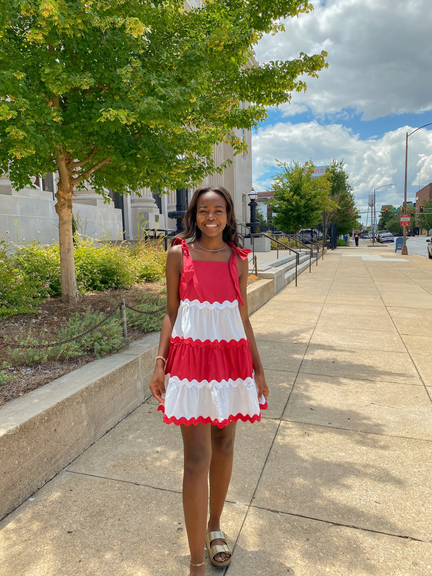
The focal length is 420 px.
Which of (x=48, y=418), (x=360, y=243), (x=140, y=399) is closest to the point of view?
(x=48, y=418)

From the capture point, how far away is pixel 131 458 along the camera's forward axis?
10.4 feet

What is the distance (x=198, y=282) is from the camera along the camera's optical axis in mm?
2082

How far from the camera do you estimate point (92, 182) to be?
6363 mm

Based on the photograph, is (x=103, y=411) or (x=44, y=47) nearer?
(x=103, y=411)

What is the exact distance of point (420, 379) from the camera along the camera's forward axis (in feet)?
15.8

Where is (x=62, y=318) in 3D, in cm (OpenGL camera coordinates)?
(-190, -37, -517)

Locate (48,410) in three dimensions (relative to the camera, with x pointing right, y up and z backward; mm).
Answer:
(-1158, -843, -2883)

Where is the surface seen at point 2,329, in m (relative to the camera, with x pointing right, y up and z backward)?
(-2.38, -0.46, -4.67)

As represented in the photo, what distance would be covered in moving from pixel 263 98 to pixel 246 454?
5714 millimetres

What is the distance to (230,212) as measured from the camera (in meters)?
2.29

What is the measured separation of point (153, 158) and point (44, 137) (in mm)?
1303

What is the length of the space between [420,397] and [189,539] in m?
3.20

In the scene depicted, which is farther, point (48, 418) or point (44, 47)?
point (44, 47)

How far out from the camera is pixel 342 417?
12.7ft

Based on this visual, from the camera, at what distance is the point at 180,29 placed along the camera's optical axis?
18.4 ft

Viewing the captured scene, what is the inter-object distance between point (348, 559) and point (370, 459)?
107 centimetres

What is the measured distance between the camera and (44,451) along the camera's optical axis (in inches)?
113

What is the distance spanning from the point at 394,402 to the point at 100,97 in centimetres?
473

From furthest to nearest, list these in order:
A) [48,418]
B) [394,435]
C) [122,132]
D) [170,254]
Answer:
1. [122,132]
2. [394,435]
3. [48,418]
4. [170,254]

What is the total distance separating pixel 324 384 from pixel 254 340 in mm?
2810

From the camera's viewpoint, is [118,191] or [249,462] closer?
[249,462]

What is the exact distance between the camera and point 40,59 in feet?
14.2
